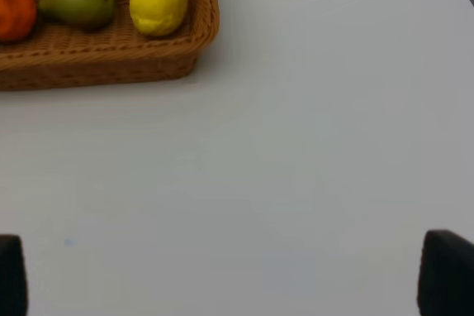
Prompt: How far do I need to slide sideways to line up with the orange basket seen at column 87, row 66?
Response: 0.129 m left

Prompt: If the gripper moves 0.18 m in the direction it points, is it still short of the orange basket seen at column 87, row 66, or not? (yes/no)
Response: yes

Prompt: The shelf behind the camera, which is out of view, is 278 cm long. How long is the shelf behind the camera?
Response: The shelf is 278 cm long.

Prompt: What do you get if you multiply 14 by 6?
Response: Multiplying 14 by 6 gives 84.

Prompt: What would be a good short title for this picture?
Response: Fruit basket on a pale surface

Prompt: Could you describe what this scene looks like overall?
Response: A mostly bare, pale grey-white surface fills the view. In the top left corner is part of a brown woven basket with orange, green and yellow fruit-like items in it. Dark gripper tips show at the lower left and lower right edges.

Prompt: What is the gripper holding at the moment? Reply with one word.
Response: Nothing

